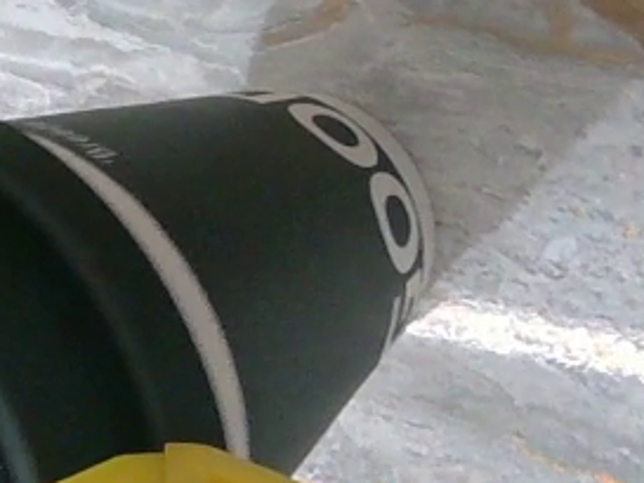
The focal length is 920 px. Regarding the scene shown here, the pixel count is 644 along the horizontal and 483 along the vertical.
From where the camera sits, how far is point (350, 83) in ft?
0.667

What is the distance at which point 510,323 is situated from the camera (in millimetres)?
204

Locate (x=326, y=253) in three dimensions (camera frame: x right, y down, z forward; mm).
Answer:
(0, 2, 142)

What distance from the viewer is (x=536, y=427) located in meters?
0.209

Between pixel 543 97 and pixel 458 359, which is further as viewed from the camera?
pixel 458 359

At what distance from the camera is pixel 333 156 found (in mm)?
161

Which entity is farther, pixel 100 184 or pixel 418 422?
pixel 418 422

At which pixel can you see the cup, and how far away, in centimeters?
(199, 265), 11.5 centimeters

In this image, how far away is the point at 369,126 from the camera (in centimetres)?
19.0

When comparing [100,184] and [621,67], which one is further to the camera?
[621,67]

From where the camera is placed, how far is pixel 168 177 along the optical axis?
0.122 metres

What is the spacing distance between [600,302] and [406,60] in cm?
6.1

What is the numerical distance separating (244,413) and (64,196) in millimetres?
34

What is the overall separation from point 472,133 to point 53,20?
0.117 m

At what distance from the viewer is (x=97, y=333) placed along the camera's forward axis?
0.105 m

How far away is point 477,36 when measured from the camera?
0.616 feet

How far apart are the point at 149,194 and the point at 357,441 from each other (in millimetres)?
131

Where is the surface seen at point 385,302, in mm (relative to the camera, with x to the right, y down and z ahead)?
(10, 10, 162)
